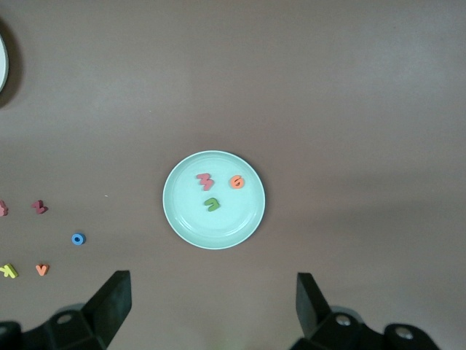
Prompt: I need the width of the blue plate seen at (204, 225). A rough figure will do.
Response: 198 mm

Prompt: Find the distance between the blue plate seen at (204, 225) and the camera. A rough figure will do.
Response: 577 mm

